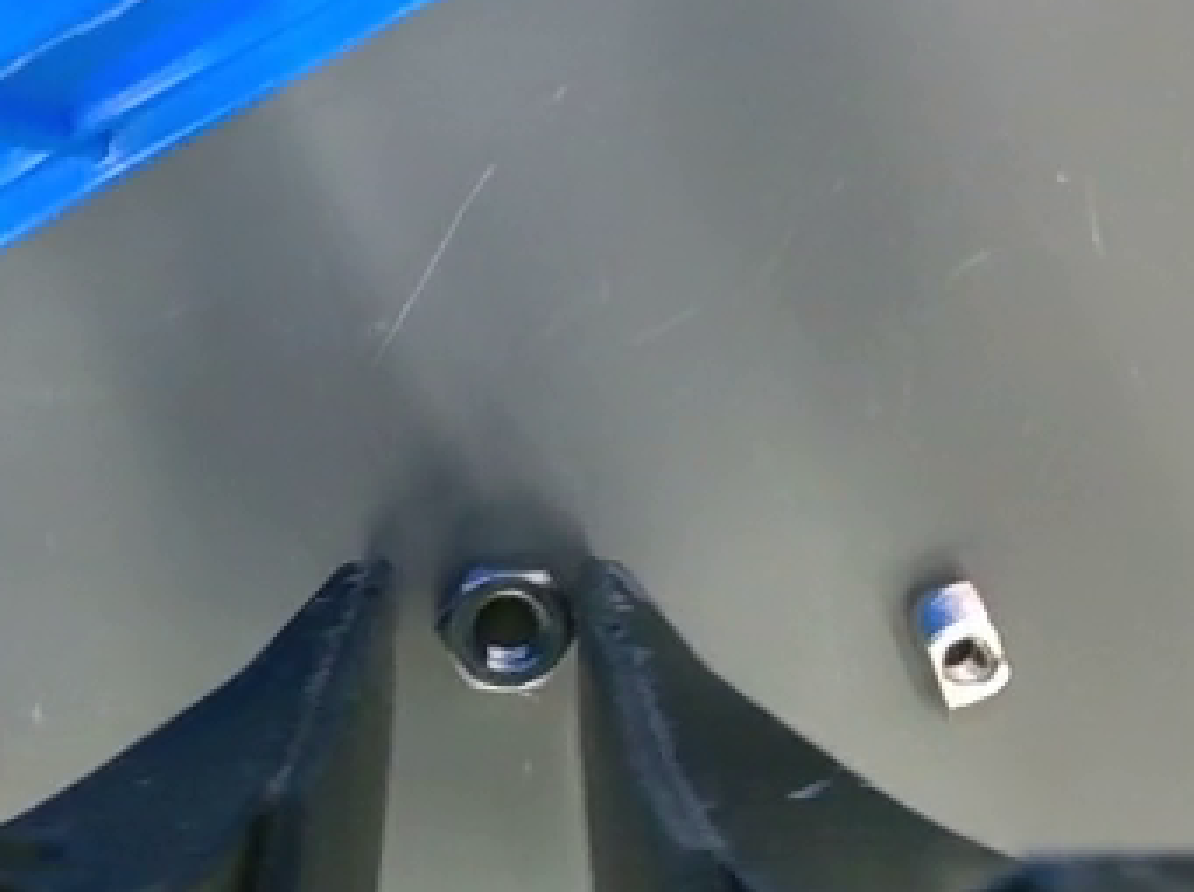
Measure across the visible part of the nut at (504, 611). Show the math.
Actual span ≈ 1.4 cm
Edge pixels: (504, 568), (504, 690)
Span in pixels = 690 − 568 = 122 px
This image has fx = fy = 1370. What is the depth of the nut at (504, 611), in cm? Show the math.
Distance = focal length × actual span / span in pixels = 1370 × 1.4 / 122 = 15.7 cm
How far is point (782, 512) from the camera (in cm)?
15.1
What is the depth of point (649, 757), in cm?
9.1
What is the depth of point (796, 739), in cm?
9.4
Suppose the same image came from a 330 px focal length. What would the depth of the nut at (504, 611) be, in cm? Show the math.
Distance = focal length × actual span / span in pixels = 330 × 1.4 / 122 = 3.8 cm
